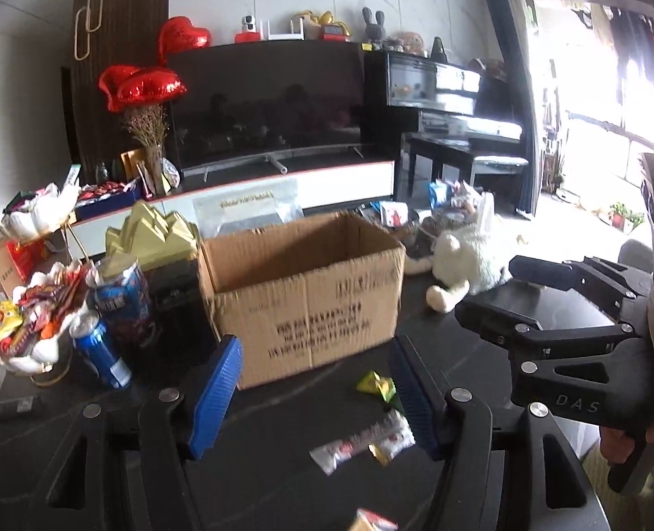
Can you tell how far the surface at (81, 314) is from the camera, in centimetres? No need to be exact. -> 28
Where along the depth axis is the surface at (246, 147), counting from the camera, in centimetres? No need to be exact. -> 149
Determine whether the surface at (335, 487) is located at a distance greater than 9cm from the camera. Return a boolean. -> true
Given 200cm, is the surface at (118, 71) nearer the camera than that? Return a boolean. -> true
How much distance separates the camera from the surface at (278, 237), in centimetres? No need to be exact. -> 41
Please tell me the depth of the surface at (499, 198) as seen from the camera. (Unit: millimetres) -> 2069
